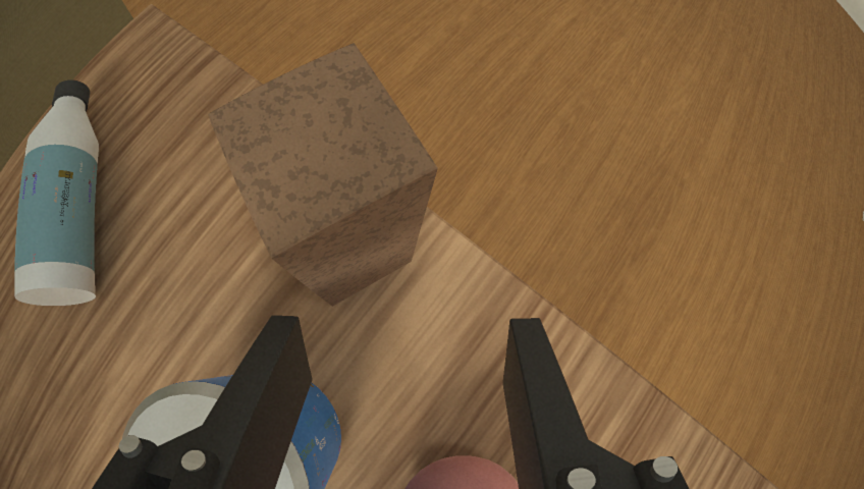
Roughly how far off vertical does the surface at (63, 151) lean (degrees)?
Roughly 45 degrees
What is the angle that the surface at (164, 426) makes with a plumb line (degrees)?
Roughly 90 degrees
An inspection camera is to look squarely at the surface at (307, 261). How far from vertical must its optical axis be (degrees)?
Roughly 90 degrees
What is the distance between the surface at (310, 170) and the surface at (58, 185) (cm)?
Roughly 20.5 cm
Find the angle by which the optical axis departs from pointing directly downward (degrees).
Roughly 15 degrees
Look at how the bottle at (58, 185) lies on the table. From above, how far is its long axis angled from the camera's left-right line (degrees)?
Roughly 77 degrees
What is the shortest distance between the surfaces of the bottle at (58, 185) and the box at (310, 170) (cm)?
Roughly 13.2 cm
